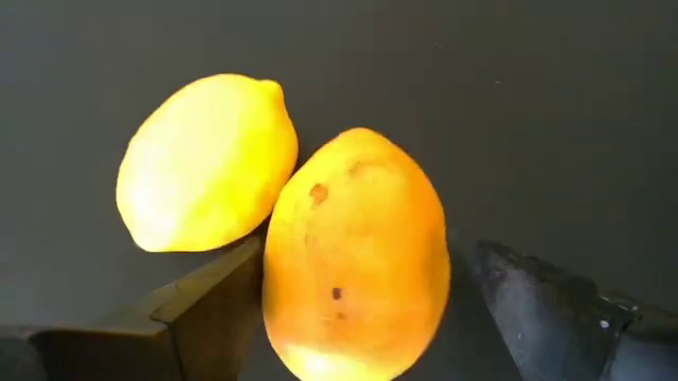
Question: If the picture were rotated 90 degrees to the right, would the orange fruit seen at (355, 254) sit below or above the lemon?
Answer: below

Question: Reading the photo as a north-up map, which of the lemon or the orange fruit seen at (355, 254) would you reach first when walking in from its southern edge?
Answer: the orange fruit

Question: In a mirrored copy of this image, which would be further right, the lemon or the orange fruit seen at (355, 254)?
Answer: the lemon

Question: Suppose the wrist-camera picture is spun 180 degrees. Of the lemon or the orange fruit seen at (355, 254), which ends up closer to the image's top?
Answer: the orange fruit

